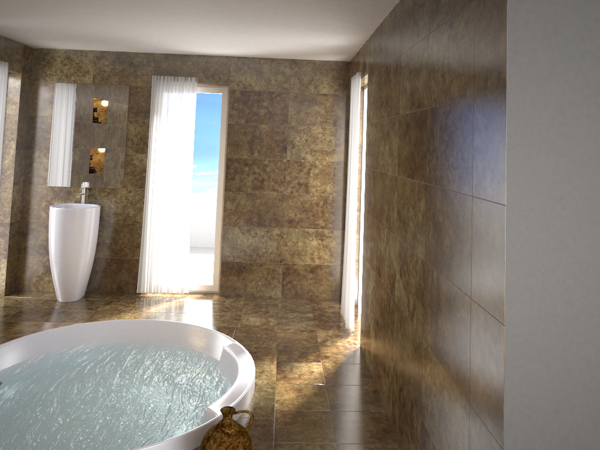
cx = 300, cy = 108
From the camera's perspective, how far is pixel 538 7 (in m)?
1.59

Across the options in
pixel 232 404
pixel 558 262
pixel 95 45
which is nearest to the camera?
pixel 558 262

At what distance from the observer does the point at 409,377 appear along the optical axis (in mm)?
2552

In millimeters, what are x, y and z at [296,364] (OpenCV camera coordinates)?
(-23, 1855, 3675)

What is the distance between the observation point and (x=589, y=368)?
1516 millimetres

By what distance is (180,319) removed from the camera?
4.51 m

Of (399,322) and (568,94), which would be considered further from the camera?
(399,322)

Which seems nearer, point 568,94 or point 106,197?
point 568,94

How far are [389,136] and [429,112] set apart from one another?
0.90 metres

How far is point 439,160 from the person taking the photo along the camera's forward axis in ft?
7.25

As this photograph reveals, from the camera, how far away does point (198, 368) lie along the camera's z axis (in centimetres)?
338

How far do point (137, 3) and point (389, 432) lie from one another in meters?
3.04

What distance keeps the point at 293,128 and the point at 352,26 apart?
1.78m

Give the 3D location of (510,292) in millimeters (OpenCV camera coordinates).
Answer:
(632, 554, 1524)

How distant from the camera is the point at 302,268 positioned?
5.26m

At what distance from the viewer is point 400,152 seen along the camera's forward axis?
294 centimetres

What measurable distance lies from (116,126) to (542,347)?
15.2 feet

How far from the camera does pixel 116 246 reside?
521 centimetres

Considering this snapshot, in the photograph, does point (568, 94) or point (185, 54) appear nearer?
point (568, 94)

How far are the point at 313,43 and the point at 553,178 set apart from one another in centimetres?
315

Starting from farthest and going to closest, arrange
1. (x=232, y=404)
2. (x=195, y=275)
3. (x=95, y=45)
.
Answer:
(x=195, y=275), (x=95, y=45), (x=232, y=404)

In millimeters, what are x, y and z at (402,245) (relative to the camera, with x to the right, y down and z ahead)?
(567, 754, 2794)

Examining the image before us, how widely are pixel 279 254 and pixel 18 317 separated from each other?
2.41 meters
